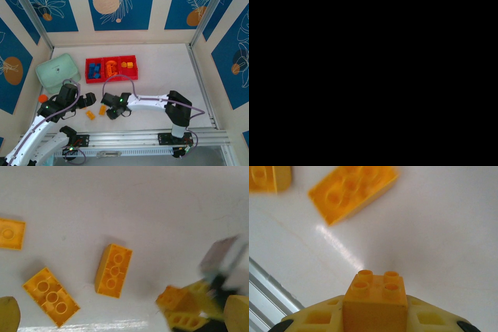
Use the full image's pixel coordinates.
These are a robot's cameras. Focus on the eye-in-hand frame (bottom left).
So if I just push forward from here, do I pass within 40 mm of the loose yellow legos at x=113, y=270?
no
The loose yellow legos at x=113, y=270: still ahead of the fingertips after they advance 300 mm in the direction they face?
no
